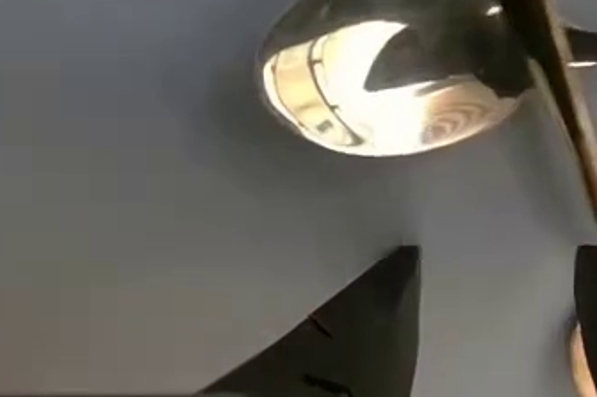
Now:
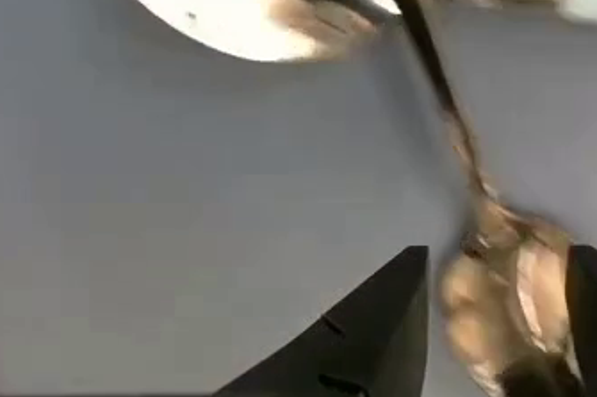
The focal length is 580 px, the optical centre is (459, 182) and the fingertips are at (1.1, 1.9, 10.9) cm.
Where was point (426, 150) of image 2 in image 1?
[564, 221]
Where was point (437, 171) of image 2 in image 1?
[572, 238]
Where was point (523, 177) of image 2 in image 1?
out of view
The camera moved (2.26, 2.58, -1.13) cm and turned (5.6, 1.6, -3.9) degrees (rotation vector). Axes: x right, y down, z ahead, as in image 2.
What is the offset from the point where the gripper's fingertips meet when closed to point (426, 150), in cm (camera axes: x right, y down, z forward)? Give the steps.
In image 1: (564, 221)
Lens distortion: small
Without the rotation = (564, 221) rotated by (-5.6, -1.6, 3.9) degrees = (544, 285)
Parallax in y = 285 - 150 = 135 px
Pixels from centre = 285 - 182 = 103 px
Depth = (focal length * move down - pixels from centre * move ahead) / parallax = (580 * 2.58 - 103 * (-1.13)) / 135 = (1496.4 - (-116.39)) / 135 = 1612.79 / 135 = 11.9 cm
Right of the camera = (x - centre x) * depth / focal length = (426 - 459) * 11.9 / 580 = -0.7 cm
Down from the camera = (y - centre y) * depth / focal length = (150 - 182) * 11.9 / 580 = -0.7 cm
Offset = (right, down, depth) - fingertips = (-0.7, -0.7, 11.9) - (1.1, 1.9, 10.9) = (-1.8, -2.6, 1.0) cm
Is that point where the fingertips would close? no
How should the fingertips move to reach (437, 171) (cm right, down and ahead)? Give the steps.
In image 1: (572, 238)
Lens distortion: small
Without the rotation = (572, 238) rotated by (-5.6, -1.6, 3.9) degrees = (551, 303)
Parallax in y = 303 - 171 = 132 px
Pixels from centre = 303 - 182 = 121 px
Depth = (focal length * move down - pixels from centre * move ahead) / parallax = (580 * 2.58 - 121 * (-1.13)) / 132 = (1496.4 - (-136.73)) / 132 = 1633.13 / 132 = 12.4 cm
Right of the camera = (x - centre x) * depth / focal length = (437 - 459) * 12.4 / 580 = -0.5 cm
Down from the camera = (y - centre y) * depth / focal length = (171 - 182) * 12.4 / 580 = -0.2 cm
Offset = (right, down, depth) - fingertips = (-0.5, -0.2, 12.4) - (1.1, 1.9, 10.9) = (-1.6, -2.1, 1.5) cm
Is that point where the fingertips would close? no
